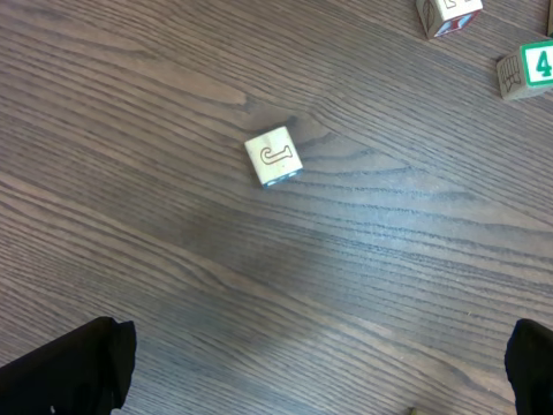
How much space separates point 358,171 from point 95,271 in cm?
20.5

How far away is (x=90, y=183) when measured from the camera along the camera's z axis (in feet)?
0.924

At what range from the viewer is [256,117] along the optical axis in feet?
0.916

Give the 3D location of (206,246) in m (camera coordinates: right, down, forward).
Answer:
(-0.050, 0.028, 0.278)

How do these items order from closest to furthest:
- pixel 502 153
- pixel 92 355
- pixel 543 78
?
1. pixel 92 355
2. pixel 543 78
3. pixel 502 153

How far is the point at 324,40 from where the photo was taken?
0.279 metres

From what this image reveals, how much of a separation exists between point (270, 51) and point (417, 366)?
0.259 metres

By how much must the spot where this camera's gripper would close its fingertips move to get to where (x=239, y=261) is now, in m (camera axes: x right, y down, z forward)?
(-0.034, 0.005, 0.182)

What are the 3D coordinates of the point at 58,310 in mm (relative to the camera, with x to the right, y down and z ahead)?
(-156, 74, 280)

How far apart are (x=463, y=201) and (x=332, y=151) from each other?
10.6cm

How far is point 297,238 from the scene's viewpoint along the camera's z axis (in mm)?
275

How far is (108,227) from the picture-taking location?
0.280m

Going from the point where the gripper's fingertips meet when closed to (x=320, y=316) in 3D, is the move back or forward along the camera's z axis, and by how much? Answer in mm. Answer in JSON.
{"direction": "forward", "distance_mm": 178}

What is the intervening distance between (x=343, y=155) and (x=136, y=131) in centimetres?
15.3

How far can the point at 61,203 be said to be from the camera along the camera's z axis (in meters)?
0.282

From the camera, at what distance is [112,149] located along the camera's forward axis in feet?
0.925

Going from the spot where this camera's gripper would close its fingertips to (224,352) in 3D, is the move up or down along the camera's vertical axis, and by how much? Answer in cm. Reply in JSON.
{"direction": "down", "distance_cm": 7.1}

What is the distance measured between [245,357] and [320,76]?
215mm

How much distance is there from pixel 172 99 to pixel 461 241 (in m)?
0.240

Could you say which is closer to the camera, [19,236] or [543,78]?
[543,78]

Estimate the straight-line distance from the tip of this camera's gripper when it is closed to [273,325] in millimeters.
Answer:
187

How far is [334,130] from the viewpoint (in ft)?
0.908

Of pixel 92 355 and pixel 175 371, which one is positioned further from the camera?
pixel 175 371

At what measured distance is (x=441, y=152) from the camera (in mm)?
273

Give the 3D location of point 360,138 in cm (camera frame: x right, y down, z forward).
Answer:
(6.3, -5.1, 27.6)

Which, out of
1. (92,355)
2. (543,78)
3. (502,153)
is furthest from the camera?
(502,153)

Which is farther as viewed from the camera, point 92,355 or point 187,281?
point 187,281
